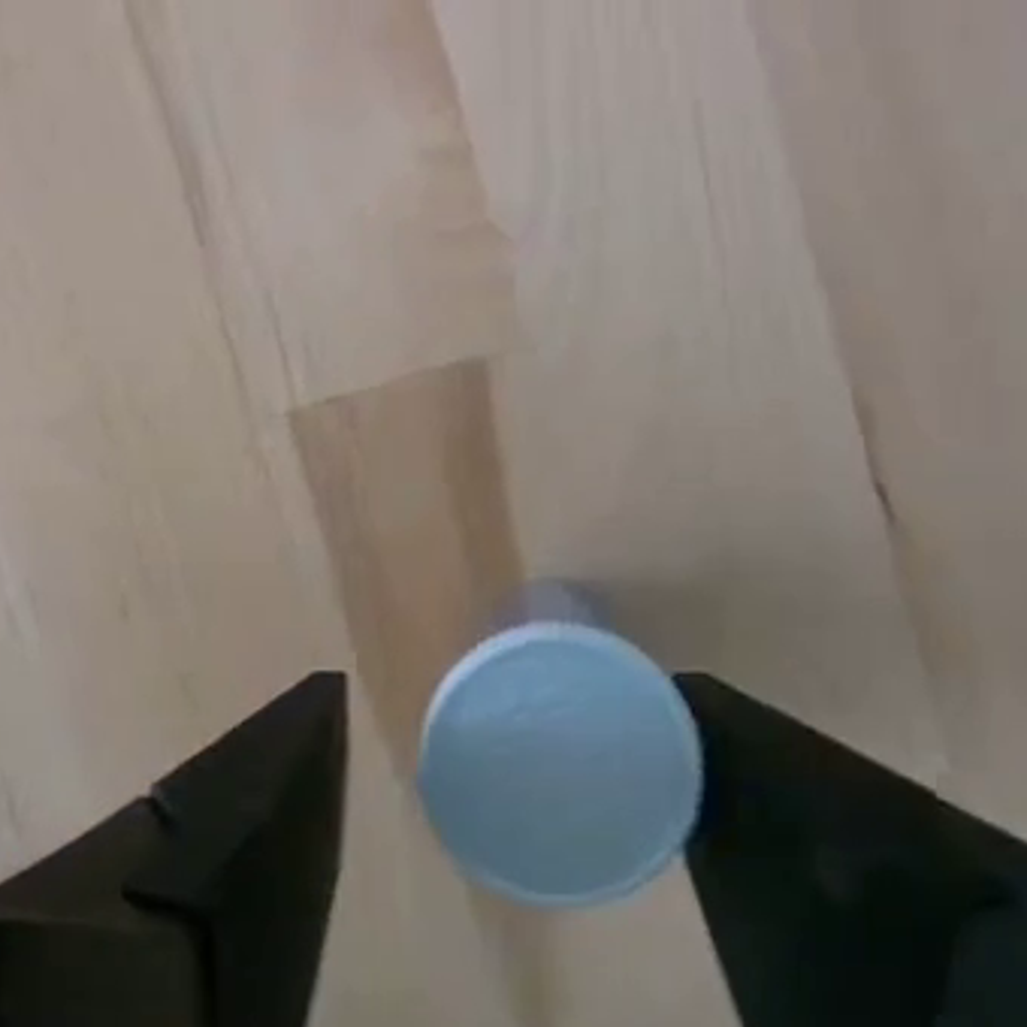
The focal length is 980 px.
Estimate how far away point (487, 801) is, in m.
0.089
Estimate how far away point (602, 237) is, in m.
0.146
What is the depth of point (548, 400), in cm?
14.9
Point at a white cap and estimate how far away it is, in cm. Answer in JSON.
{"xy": [560, 762], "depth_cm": 8.8}
